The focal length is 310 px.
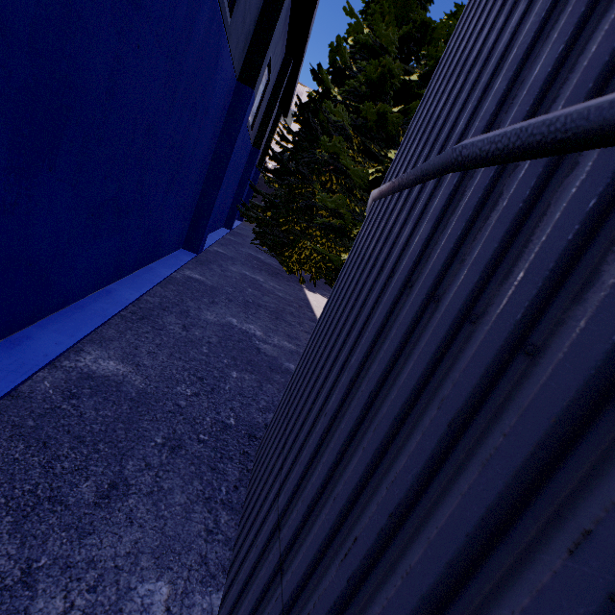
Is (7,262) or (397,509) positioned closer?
(397,509)

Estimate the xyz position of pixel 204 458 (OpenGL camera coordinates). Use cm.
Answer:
(-97, -142, -288)

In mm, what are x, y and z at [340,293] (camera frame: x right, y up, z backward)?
(251, 105, -2328)

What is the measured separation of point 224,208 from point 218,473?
615 inches

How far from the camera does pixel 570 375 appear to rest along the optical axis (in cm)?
56

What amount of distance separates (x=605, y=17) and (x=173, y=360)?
4.43 m

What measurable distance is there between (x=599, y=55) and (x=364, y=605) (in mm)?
1511

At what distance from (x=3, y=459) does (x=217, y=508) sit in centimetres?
155

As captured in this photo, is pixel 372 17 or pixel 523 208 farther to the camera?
pixel 372 17

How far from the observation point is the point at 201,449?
2.96m

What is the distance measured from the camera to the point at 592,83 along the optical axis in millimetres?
736

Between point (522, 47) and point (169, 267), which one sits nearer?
point (522, 47)

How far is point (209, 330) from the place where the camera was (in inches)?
212

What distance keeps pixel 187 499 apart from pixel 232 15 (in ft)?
27.1

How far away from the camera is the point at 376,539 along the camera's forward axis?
33.9 inches

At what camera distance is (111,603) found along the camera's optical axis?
173 cm

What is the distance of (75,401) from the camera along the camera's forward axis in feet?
9.41

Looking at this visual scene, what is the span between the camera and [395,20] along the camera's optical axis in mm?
11133

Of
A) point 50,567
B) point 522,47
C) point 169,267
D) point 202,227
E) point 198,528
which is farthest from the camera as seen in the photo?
point 202,227

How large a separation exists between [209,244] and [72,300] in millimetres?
8500

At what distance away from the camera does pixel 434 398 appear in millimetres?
846

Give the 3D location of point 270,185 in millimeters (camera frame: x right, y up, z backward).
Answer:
(-1726, 5670, -14344)

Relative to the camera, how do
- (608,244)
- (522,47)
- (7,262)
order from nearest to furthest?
(608,244) < (522,47) < (7,262)
